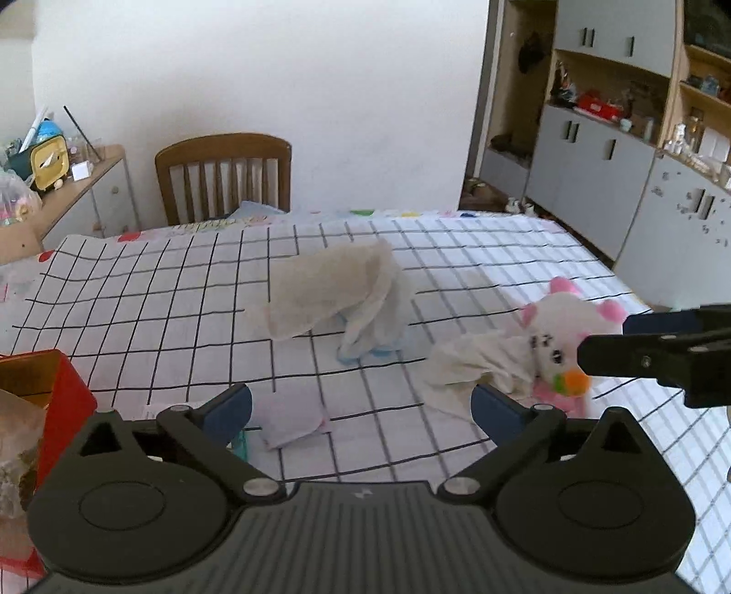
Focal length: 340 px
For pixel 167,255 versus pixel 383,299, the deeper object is pixel 167,255.
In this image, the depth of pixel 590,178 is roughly 1775 mm.
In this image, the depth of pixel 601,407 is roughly 266 mm.
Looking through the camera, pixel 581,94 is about 1751 mm away.
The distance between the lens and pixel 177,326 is 318 mm.
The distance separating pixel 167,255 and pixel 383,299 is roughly 317 mm.
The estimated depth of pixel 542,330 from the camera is 281 mm.
